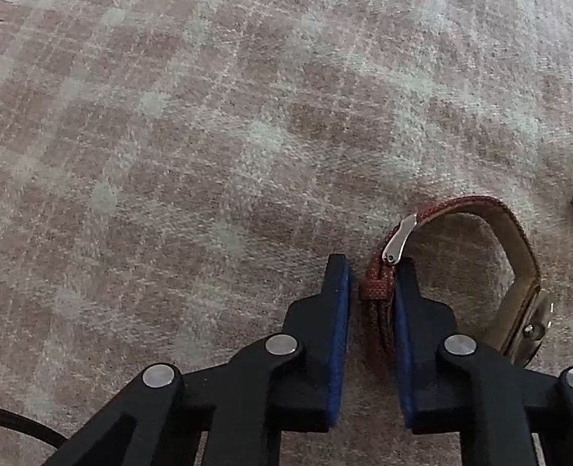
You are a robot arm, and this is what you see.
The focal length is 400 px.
Let me know the depth of point (365, 199). (in centimetres) Digits only.
Answer:
12.7
Which object has the greater depth, point (479, 11) or point (212, 292)?
Answer:
point (479, 11)
How far would I have to move to get from point (212, 292) to point (473, 334) in a straight line, in centimetres? Digits only.
Answer:
8.3
What's the distance to point (473, 334) from the camera position, in centimetres? Digits only.
Answer:
11.5
Check whether the distance from the camera to point (161, 319) exceeds 6 cm. (Y/N)
Answer:
Y
Tell me how far into the scene point (506, 331) sits, measured from the camera. (in centimetres) Digits only.
Answer:
10.2
Please report the distance between the lens and point (557, 334). (in centimetres) Digits only.
Answer:
11.5
